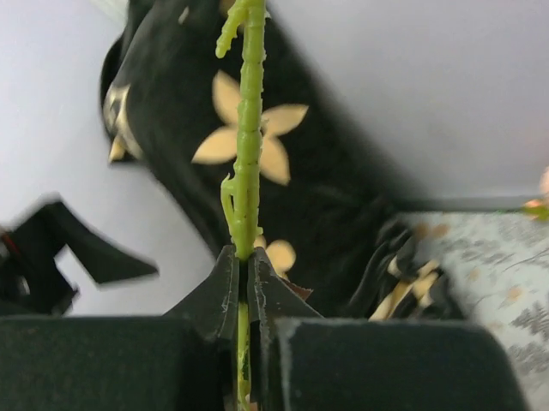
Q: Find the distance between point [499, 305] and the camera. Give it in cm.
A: about 42.4 centimeters
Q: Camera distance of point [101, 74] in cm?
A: about 62.0 centimeters
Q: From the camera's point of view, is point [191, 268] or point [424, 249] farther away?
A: point [191, 268]
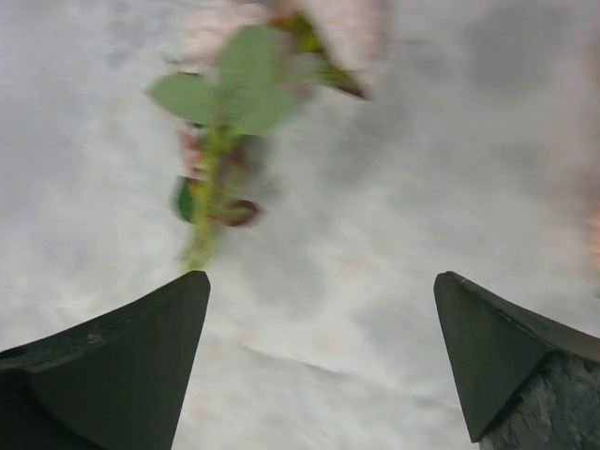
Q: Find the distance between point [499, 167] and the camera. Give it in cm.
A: about 24.2 centimeters
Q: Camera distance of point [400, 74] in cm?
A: about 25.3 centimeters
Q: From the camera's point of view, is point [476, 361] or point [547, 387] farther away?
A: point [476, 361]
